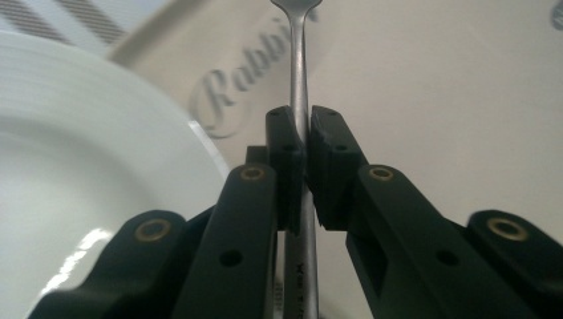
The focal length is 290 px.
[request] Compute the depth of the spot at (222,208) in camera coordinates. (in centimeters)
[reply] 6.8 cm
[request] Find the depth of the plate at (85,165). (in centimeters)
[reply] 11.9 cm
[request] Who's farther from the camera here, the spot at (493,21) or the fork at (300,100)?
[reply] the spot at (493,21)
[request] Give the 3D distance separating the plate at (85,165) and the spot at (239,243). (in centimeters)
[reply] 9.6 cm
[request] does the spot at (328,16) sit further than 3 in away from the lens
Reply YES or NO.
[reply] YES
